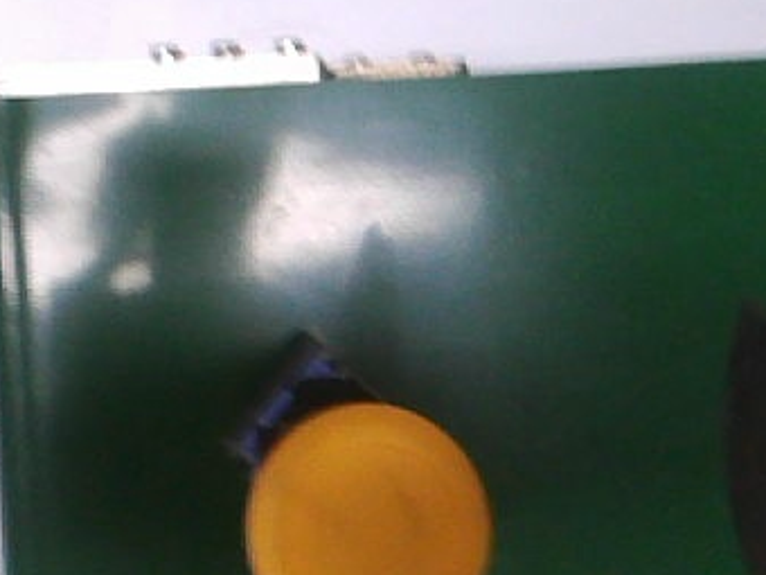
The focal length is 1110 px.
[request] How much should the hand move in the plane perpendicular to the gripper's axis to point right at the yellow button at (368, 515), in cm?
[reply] right: 0.4 cm, down: 3.6 cm
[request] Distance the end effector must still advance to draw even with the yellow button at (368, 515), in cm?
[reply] roughly 3.8 cm
